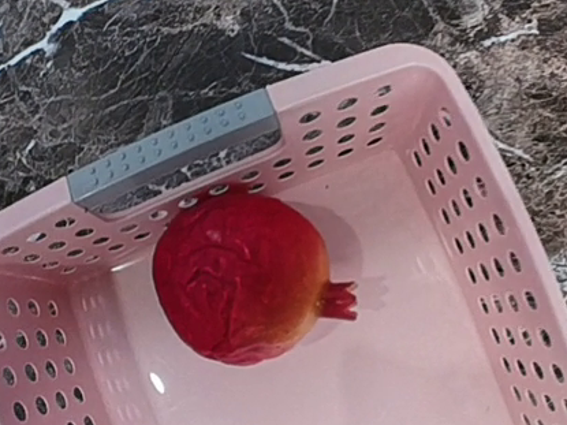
- spatial distance the red fruit seen at x=241, y=280 to the basket seen at x=493, y=239: 0.094 m
- the red fruit seen at x=241, y=280 est. width: 0.069 m
- measured depth of the basket seen at x=493, y=239: 0.168 m
